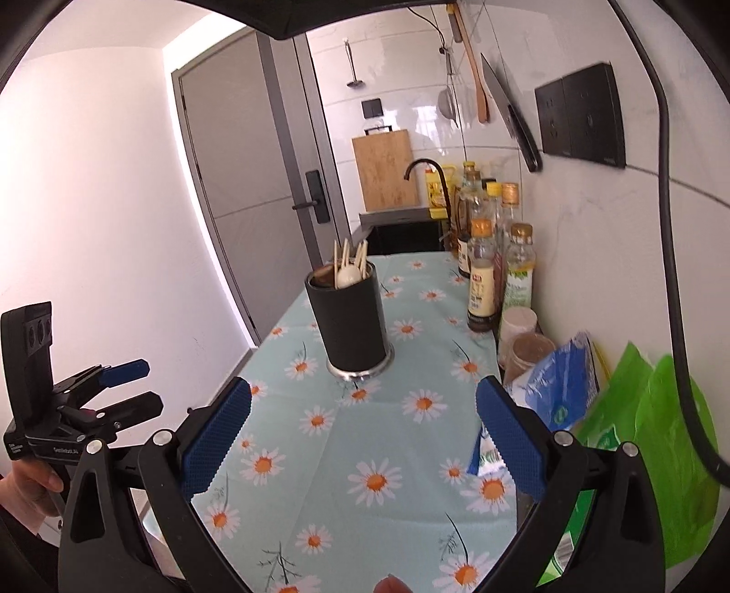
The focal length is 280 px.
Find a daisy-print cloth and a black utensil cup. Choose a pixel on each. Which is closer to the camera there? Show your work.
Daisy-print cloth: pixel (336, 489), depth ≈ 27.7 cm
Black utensil cup: pixel (348, 315), depth ≈ 38.6 cm
Compare the depths: 27.7 < 38.6
Closer: daisy-print cloth
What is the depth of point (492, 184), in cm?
42.3
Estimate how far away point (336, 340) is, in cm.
41.3
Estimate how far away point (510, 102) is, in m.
0.312
